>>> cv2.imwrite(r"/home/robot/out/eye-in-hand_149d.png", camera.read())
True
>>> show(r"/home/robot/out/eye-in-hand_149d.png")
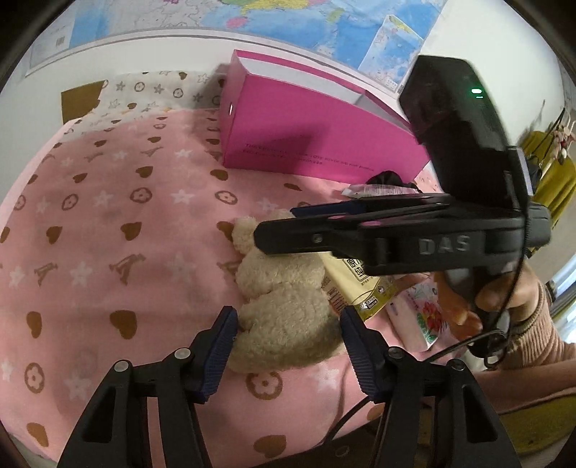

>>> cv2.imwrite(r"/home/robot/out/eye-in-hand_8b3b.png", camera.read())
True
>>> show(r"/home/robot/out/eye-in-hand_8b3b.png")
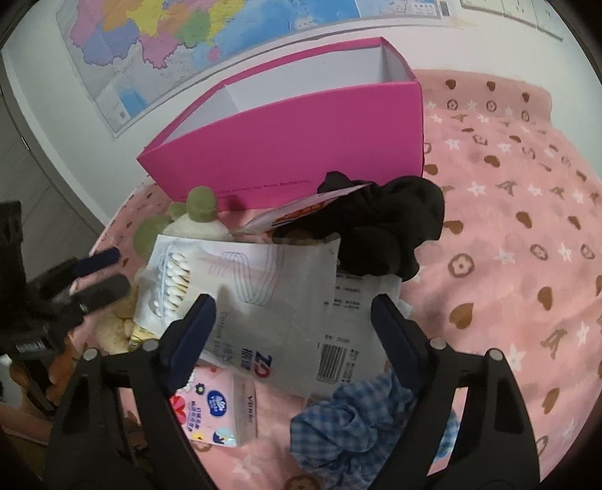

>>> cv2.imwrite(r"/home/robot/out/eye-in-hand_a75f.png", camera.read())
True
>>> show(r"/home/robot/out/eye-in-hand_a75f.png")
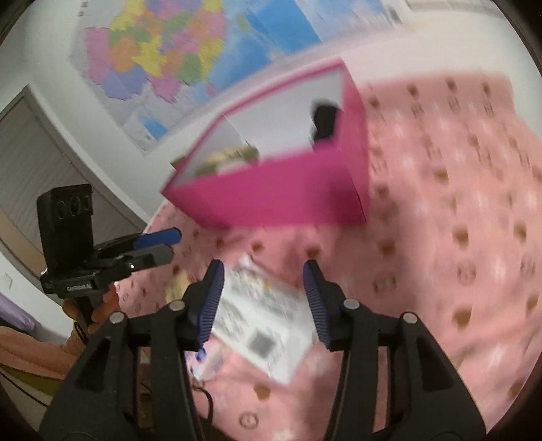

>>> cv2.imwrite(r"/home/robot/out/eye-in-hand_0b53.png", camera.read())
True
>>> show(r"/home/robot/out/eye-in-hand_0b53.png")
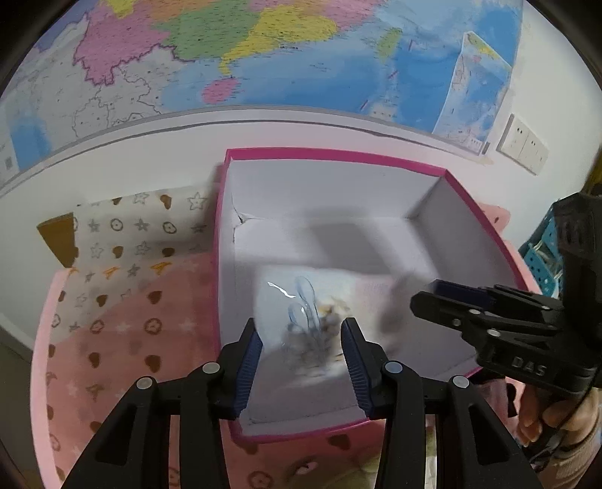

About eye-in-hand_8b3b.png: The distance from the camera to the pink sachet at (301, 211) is 12 cm.
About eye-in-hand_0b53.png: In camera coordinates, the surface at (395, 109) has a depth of 22 cm.
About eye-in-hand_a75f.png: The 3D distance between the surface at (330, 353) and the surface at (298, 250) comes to 12 cm.
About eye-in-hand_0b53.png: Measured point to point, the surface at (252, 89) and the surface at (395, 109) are 17 cm apart.
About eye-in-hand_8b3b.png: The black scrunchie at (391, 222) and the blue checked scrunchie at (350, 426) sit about 10 cm from each other.
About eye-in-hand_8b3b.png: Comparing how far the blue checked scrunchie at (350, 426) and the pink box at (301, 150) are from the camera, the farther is the pink box.
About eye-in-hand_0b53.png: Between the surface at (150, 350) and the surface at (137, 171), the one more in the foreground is the surface at (150, 350).
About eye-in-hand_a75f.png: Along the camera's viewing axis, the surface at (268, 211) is 24 cm out.
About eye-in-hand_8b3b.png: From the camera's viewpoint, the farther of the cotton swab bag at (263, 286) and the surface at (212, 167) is the surface at (212, 167).
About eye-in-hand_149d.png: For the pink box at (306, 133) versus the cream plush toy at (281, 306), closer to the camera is the cream plush toy.
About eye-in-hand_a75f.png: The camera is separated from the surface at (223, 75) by 38 cm.
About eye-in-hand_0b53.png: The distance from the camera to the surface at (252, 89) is 18 cm.
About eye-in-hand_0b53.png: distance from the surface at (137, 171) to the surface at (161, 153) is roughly 4 cm
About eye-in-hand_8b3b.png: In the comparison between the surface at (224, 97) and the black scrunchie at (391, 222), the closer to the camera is the black scrunchie at (391, 222).
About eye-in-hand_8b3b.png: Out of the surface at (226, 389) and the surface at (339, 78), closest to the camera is the surface at (226, 389).
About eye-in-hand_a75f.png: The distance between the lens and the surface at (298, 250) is 23 cm.
